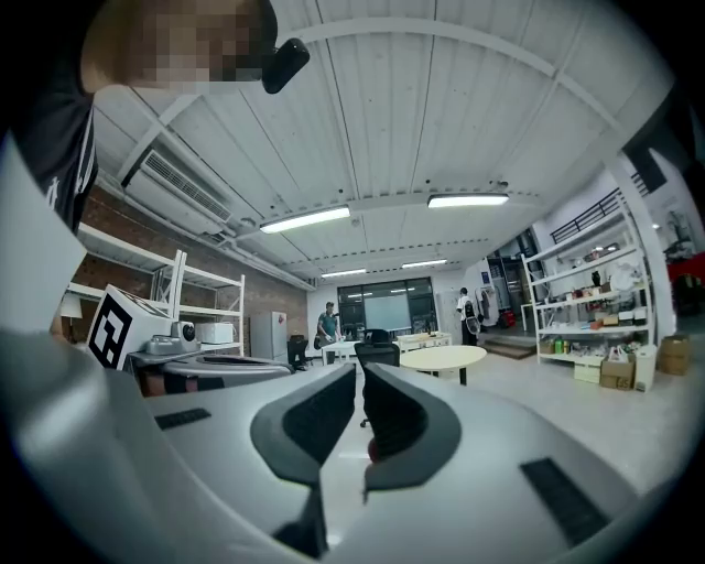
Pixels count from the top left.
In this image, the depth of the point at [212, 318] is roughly 2.1 meters.
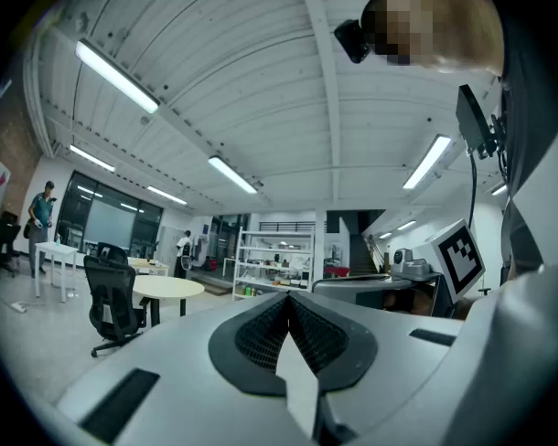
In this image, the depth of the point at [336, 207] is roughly 3.7 meters.
